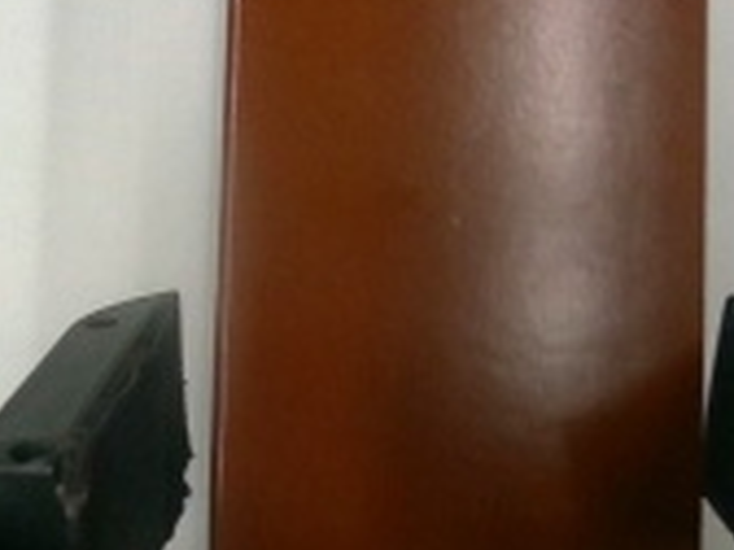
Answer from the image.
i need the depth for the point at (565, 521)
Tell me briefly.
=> I'd estimate 0.075 meters.
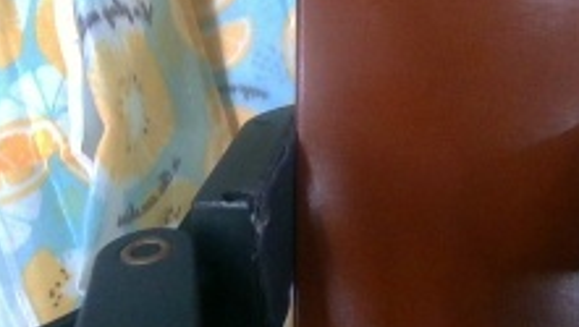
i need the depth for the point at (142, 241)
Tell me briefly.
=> I'd estimate 0.072 meters.
